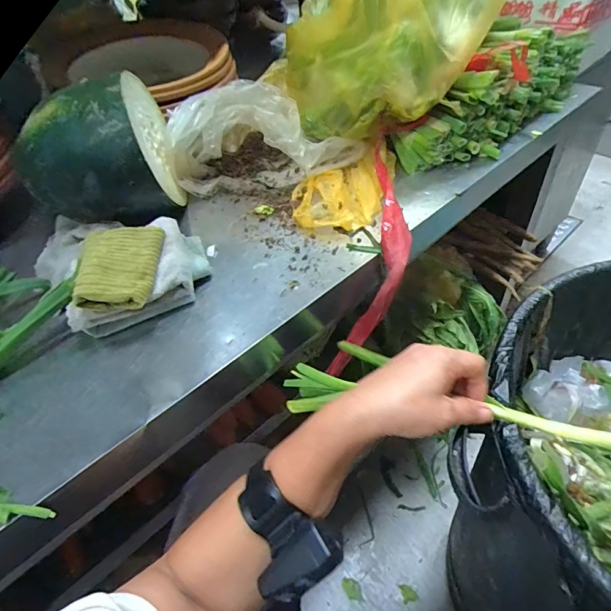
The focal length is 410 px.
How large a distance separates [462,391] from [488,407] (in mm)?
26

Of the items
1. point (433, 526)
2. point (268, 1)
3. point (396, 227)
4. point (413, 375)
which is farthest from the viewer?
point (268, 1)

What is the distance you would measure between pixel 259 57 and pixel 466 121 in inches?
30.22

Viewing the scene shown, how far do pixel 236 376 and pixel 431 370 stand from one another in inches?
8.32

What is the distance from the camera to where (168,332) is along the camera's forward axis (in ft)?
1.519

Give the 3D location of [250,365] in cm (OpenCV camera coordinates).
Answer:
(-6.0, 6.6, 44.5)

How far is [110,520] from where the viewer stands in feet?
1.914

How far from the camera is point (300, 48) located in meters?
0.665

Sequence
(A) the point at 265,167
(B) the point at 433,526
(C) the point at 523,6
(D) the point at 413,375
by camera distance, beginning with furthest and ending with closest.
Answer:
(B) the point at 433,526
(C) the point at 523,6
(A) the point at 265,167
(D) the point at 413,375

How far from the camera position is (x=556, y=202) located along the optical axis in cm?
135.8

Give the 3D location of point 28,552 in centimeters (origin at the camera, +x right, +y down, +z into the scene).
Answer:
(-24.0, 21.4, 35.7)

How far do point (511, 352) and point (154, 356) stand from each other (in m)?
0.398

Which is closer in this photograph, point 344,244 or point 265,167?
point 344,244

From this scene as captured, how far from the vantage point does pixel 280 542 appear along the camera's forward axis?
31.5 centimetres

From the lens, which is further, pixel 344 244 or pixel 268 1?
pixel 268 1

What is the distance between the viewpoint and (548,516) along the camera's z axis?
33.7 centimetres

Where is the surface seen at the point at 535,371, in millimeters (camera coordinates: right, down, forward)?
(357, 102, 617)

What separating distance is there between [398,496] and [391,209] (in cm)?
83.7

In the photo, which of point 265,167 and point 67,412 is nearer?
point 67,412

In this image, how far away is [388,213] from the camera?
1.701 ft

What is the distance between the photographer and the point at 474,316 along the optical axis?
784 millimetres

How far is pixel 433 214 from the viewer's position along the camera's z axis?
55.7cm

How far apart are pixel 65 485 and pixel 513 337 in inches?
18.77
